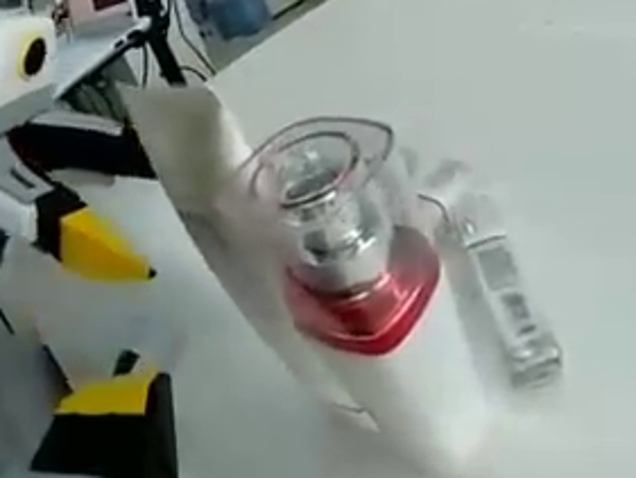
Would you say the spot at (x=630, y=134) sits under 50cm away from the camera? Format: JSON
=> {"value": true}
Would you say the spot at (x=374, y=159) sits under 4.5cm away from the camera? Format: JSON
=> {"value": false}
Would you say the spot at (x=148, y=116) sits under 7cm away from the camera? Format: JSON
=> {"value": false}
